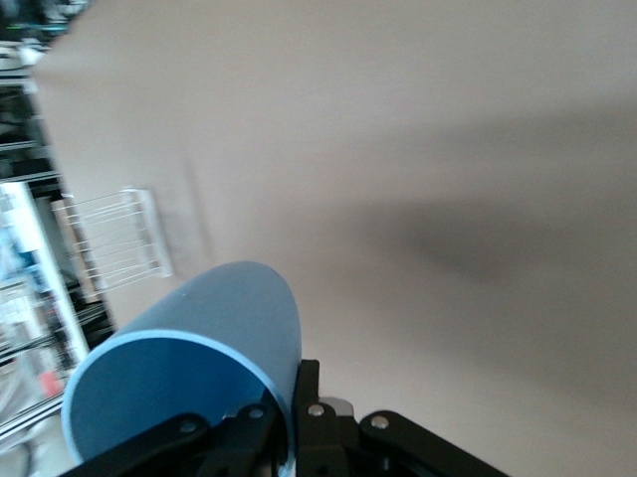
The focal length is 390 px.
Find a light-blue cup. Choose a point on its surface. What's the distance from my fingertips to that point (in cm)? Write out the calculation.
Where the fingertips would meet: at (295, 380), depth ≈ 16.4 cm
Light-blue cup: at (217, 343), depth ≈ 11.6 cm
Ahead = object depth - fingertip depth = 11.6 - 16.4 = -4.8 cm
Right of the fingertips ≈ -2.1 cm
Down from the fingertips ≈ -2.8 cm
Distance = sqrt(ahead^2 + right^2 + down^2) = sqrt((-4.8)^2 + (-2.1)^2 + (-2.8)^2) = 5.9 cm
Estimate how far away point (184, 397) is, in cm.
17.4
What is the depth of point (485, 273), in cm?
41.5
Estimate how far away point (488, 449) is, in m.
0.49
